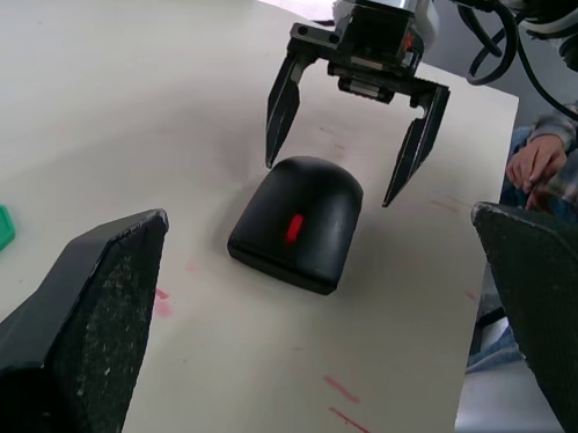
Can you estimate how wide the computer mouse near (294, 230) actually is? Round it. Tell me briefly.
It measures about 6 cm.
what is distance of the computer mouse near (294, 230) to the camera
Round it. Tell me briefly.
Roughly 23 cm.
